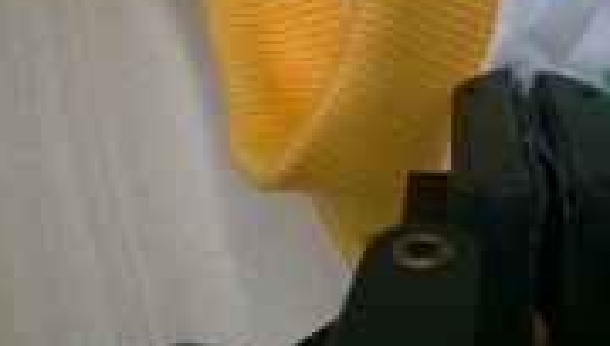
Which is the closer of the two, the point at (303,137) or the point at (198,117)?
the point at (303,137)
Which is the closer of the two, the point at (526,113) or the point at (177,323)?
the point at (526,113)
Which is the closer of the two, the point at (201,147) or the point at (333,79)?
the point at (333,79)
Please verify whether the lens is less than 20 cm from the point at (465,72). Return a boolean.
true
